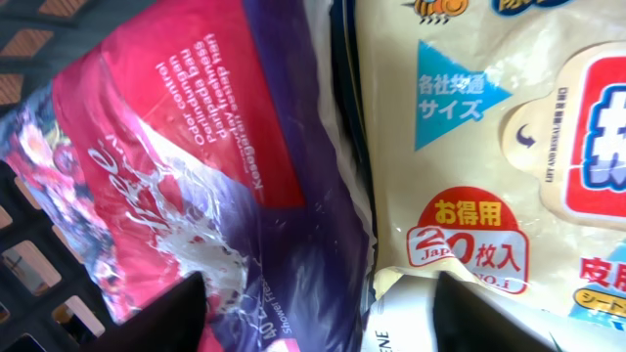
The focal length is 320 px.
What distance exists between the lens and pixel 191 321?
3.33 inches

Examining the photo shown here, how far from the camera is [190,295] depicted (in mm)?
84

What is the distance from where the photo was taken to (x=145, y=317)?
0.067 metres

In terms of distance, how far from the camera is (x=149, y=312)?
0.069 m

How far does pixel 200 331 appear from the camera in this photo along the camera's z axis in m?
0.092

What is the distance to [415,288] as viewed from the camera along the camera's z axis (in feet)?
0.397

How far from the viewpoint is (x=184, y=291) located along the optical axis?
81mm

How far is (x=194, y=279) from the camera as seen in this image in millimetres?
88
